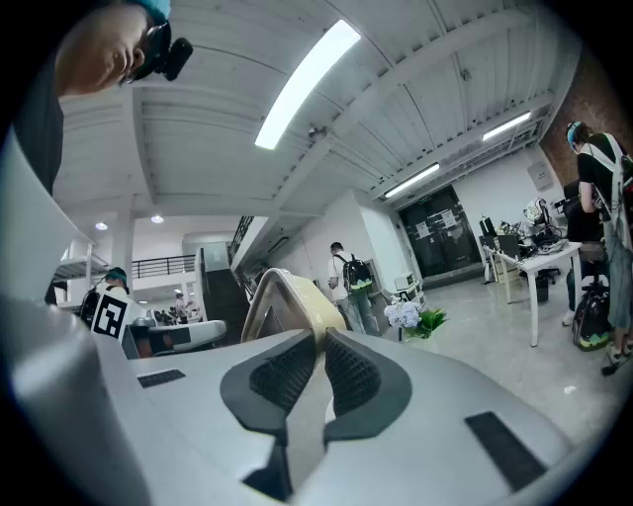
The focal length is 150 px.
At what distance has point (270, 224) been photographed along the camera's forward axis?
3504 mm

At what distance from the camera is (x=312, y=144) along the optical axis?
6.199 feet

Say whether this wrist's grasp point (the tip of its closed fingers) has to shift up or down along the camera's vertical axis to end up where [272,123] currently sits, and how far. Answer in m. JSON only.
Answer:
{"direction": "up", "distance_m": 1.245}

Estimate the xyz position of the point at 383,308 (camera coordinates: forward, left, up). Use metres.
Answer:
(2.729, -1.219, -1.007)

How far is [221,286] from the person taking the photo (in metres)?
5.668

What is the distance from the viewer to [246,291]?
595.6cm

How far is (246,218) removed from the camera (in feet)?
15.232

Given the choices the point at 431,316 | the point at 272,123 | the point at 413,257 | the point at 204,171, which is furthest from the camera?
the point at 413,257

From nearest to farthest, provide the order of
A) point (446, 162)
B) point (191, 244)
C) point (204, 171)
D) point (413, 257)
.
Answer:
1. point (204, 171)
2. point (446, 162)
3. point (413, 257)
4. point (191, 244)

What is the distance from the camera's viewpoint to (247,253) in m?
4.840

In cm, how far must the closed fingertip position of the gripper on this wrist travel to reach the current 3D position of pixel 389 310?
51.2

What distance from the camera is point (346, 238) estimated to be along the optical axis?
3.346 metres

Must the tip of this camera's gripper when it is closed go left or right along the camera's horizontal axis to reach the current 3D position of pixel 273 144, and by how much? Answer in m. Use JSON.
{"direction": "left", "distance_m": 0.466}

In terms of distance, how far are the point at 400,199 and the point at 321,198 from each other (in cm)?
291.2

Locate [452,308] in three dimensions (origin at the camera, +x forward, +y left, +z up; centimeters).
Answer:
(226.7, -254.3, -99.6)

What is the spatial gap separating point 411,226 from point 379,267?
3.226m

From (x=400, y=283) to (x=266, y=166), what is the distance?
3318 mm

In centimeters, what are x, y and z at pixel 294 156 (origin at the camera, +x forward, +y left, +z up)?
(203.0, 40.5, 154.3)

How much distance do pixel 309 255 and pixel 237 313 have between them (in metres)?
3.737

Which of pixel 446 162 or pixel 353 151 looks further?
pixel 446 162

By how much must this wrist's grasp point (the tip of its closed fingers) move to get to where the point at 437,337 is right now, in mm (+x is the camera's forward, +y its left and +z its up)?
(1541, -1650, -1076)

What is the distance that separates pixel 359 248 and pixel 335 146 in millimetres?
1978

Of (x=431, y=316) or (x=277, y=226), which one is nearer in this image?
(x=431, y=316)

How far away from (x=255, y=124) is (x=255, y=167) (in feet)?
2.399

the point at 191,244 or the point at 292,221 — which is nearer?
the point at 292,221

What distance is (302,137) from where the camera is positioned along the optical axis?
5.663 feet

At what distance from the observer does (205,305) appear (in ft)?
11.688
